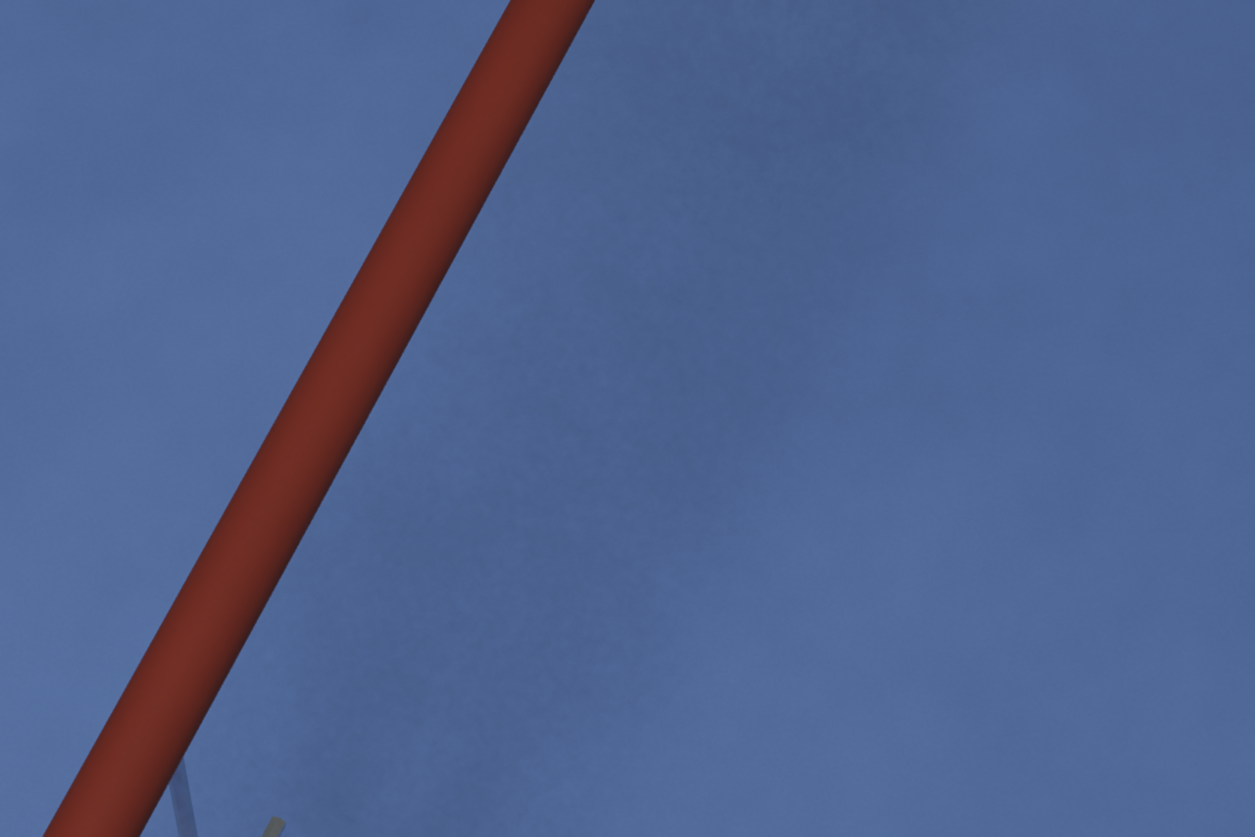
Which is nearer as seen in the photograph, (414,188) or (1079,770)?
(414,188)

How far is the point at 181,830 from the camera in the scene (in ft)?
1.892

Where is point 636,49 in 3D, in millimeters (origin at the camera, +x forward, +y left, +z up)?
(821, -2, 91)

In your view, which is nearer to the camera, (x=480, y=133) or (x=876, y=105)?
(x=480, y=133)

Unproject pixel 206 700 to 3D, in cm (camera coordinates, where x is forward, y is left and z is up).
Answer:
(54.0, 6.8, -4.6)

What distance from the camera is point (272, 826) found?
63.5 centimetres

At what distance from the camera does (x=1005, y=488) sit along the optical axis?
29.97 inches

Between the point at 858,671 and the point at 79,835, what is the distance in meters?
0.256

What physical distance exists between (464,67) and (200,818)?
20.5 centimetres

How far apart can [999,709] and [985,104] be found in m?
0.161

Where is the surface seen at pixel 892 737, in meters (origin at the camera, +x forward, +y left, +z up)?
(0.732, -0.058, -0.070)

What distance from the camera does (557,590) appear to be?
0.749 meters

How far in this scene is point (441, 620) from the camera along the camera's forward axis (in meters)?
0.746

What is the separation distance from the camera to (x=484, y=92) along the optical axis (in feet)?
1.940

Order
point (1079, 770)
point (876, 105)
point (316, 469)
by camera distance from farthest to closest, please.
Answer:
point (876, 105) → point (1079, 770) → point (316, 469)

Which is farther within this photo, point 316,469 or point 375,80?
point 375,80

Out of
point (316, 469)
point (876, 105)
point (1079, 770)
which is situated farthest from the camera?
point (876, 105)

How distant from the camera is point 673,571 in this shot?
0.751 meters

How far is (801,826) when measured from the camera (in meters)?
0.722

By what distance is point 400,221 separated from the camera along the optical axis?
0.579 meters

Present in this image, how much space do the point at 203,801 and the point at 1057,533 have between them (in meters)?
0.201

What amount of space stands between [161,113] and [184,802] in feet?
0.933

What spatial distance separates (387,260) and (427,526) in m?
0.190
